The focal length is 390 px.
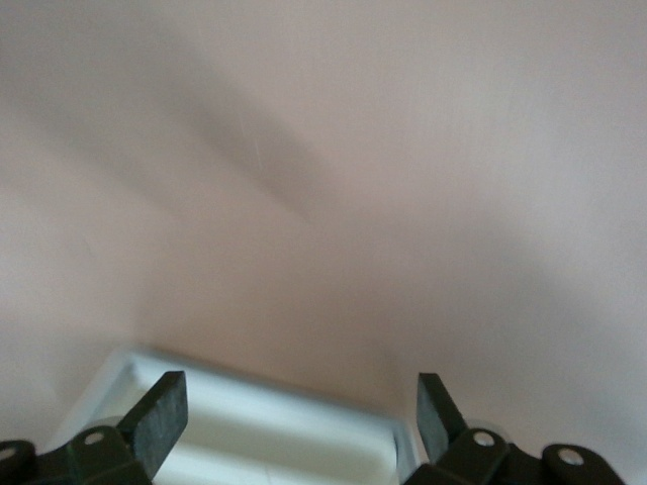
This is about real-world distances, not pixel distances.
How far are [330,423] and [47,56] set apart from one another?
0.365m

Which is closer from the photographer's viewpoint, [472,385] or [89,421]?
[89,421]

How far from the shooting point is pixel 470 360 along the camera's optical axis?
1.163 ft

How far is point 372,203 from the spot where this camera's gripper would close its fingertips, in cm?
16.7

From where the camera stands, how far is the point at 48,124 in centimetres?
28.0

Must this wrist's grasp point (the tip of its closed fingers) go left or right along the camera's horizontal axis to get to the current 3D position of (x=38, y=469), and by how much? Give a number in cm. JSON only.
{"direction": "left", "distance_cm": 6.2}

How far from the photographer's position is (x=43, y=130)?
282mm

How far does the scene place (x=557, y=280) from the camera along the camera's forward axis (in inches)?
12.43

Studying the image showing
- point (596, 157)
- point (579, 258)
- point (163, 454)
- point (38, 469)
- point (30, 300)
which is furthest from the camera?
point (30, 300)

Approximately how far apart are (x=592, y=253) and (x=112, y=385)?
0.402m

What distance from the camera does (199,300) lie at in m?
0.339

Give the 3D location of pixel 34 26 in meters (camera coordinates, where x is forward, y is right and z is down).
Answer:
(0.253, -0.189, -0.143)

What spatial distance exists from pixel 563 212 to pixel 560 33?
122 mm

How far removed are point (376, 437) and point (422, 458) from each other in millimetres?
56

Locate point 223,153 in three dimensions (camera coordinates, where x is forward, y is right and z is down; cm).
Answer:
(28.3, -7.4, -6.8)

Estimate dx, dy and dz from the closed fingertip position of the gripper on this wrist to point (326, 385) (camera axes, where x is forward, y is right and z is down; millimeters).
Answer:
(210, 10, 71)

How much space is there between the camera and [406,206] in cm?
29.4

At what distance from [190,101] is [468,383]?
1.105 feet

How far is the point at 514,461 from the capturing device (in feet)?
0.331

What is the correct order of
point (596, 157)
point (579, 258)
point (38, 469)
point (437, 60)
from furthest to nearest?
point (579, 258)
point (596, 157)
point (437, 60)
point (38, 469)

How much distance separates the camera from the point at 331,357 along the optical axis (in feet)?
1.178

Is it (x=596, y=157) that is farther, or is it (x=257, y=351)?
(x=257, y=351)

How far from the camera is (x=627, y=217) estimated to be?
29.1cm

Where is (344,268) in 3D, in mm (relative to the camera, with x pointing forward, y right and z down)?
(319, 14, 17)

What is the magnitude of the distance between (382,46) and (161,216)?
0.204 m

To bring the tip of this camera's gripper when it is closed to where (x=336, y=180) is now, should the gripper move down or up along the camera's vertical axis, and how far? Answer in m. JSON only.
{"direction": "up", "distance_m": 0.111}
